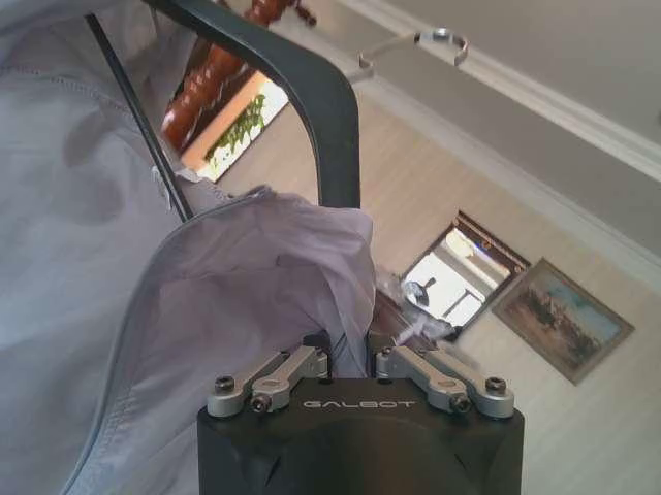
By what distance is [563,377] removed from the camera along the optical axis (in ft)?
10.172

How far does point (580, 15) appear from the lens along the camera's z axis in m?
1.987

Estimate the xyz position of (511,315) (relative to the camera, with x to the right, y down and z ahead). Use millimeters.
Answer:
(1534, 533, 3326)

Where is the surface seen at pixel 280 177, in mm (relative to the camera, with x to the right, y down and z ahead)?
(-508, -812, 4503)

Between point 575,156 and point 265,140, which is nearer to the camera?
point 575,156

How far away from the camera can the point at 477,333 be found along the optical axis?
3399mm

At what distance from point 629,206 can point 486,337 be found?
4.636ft

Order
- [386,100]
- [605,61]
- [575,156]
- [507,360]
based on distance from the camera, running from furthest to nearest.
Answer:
[386,100], [507,360], [575,156], [605,61]

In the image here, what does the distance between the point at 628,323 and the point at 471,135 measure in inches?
79.45

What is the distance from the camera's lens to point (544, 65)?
2456mm

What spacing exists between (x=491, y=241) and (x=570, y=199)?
719mm

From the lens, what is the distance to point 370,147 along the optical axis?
13.767ft

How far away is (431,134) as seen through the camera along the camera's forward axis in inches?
157.41

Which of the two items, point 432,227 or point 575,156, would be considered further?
point 432,227

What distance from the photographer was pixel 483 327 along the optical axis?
3.395m

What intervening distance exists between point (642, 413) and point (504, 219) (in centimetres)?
174.4

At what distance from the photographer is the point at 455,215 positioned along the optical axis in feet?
12.158
